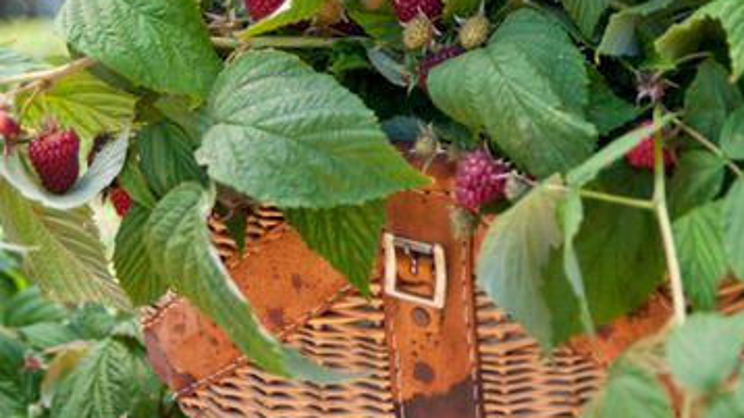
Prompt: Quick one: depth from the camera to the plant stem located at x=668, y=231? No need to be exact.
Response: ~108cm

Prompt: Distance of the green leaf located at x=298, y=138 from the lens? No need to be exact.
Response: ~112cm

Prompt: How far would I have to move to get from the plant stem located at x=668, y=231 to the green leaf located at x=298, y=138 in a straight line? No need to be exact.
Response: ~18cm

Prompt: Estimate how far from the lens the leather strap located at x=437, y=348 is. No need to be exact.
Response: ~119cm

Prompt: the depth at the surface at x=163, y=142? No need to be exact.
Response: ~119cm

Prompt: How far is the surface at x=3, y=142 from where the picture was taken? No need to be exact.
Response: ~117cm

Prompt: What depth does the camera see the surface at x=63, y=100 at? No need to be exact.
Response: ~119cm

